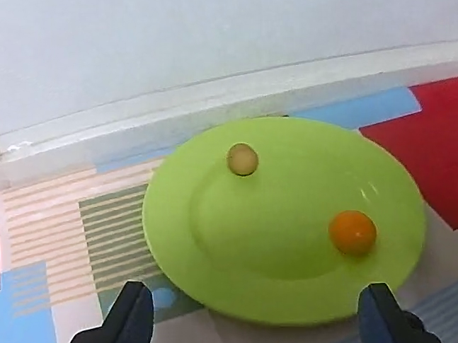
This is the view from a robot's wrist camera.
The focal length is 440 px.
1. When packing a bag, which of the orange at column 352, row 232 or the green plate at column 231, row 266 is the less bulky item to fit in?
The orange
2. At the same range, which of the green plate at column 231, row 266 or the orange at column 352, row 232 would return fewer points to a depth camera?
The orange
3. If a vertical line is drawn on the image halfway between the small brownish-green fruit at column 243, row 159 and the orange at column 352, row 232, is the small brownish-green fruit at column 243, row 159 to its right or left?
Left
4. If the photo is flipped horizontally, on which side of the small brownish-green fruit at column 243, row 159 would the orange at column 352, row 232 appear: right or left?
Left
